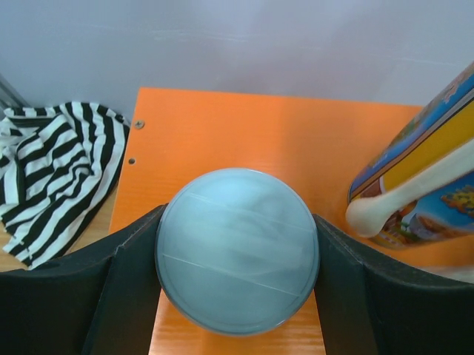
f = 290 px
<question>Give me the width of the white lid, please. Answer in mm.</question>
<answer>64 mm</answer>
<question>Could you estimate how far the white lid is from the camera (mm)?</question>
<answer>113 mm</answer>
